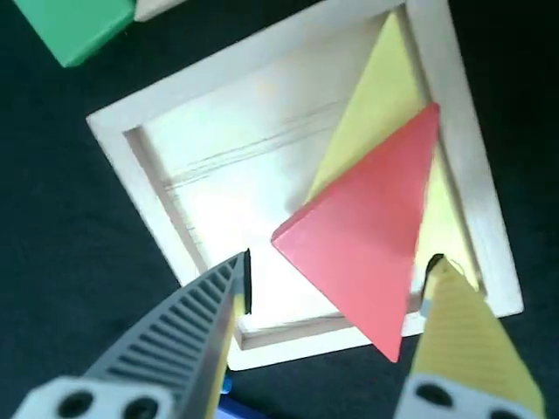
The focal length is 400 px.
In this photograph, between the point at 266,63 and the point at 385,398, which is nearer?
the point at 266,63

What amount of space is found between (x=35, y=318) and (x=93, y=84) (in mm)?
126

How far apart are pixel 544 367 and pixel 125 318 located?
0.598 feet

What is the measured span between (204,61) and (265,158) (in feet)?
0.13

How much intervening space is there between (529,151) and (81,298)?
19.4 centimetres

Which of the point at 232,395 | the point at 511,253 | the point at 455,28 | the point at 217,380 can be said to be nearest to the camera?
the point at 217,380

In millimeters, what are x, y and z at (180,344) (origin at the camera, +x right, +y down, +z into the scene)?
(-20, 31, 87)

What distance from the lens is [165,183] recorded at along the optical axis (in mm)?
155

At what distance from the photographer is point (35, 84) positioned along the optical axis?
150mm

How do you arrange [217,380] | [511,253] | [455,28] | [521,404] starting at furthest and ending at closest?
[511,253]
[455,28]
[217,380]
[521,404]

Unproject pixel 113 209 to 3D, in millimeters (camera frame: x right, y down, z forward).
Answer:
(-65, 2, 166)

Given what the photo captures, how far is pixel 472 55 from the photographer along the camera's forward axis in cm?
12.1

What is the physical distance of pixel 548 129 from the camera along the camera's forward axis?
0.12 m

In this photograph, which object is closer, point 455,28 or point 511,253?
point 455,28

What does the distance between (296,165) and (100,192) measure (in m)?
0.08

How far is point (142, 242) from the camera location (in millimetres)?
170

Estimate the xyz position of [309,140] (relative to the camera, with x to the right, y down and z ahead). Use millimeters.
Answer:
(14, -22, 139)

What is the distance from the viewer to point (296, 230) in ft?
0.44

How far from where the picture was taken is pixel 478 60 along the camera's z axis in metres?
0.12

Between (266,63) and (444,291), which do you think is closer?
(444,291)

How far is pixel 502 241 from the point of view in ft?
0.45

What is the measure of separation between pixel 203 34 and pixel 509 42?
9.5 cm

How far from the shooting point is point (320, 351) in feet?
0.55
